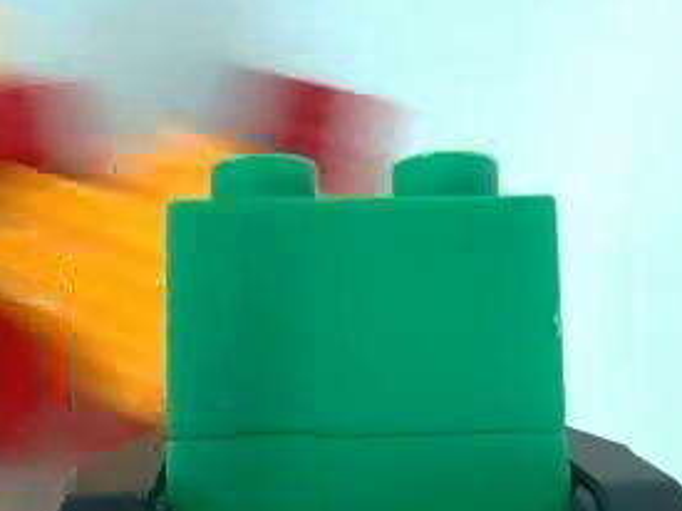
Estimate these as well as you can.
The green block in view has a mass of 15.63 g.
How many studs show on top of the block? There are two studs showing.
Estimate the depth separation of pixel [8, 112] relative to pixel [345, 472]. 128 millimetres.
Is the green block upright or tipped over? upright
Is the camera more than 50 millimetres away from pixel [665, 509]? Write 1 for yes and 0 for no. 1
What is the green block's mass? 15.63 g
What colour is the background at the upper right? very pale blue
